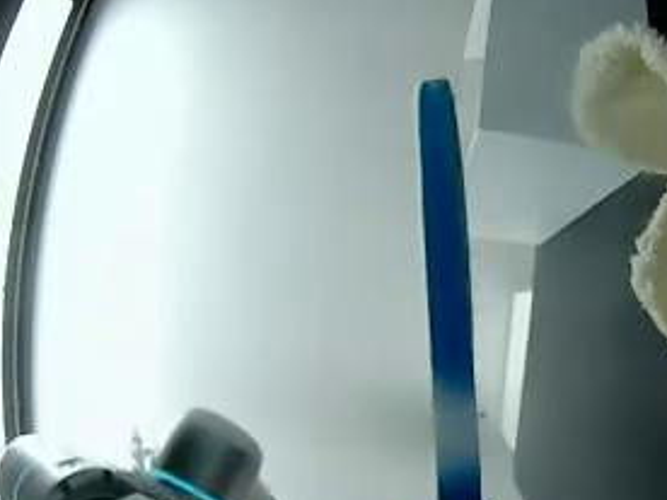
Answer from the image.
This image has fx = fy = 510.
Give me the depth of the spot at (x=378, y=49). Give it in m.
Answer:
1.698 m
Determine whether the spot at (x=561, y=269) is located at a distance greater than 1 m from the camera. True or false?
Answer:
False
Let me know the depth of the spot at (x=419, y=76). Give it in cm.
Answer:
166.5 cm
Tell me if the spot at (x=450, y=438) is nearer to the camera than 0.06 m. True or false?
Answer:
False
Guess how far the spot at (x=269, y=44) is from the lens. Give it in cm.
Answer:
178.1 cm
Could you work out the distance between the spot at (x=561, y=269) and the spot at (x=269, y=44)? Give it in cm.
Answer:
153.7 cm
